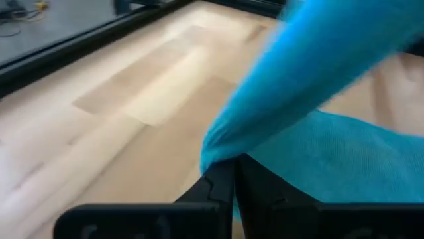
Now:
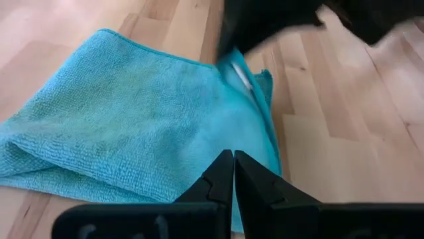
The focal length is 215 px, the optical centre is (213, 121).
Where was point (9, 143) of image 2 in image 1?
hidden
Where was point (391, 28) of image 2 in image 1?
moved
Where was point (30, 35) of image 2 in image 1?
[210, 70]
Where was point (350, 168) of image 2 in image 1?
out of view
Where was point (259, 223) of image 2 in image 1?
on the gripper
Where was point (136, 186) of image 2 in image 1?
out of view
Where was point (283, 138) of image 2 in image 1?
out of view
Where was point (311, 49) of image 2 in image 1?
out of view
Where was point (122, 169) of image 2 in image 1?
out of view
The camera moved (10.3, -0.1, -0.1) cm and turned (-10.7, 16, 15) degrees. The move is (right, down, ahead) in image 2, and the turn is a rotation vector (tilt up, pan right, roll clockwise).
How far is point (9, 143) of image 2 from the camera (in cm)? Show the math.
Match in image 1: hidden, so can't triangulate
Depth ≈ 13.2 cm
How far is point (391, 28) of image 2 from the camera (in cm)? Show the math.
Match in image 1: it moved, so can't triangulate
Depth ≈ 14.6 cm
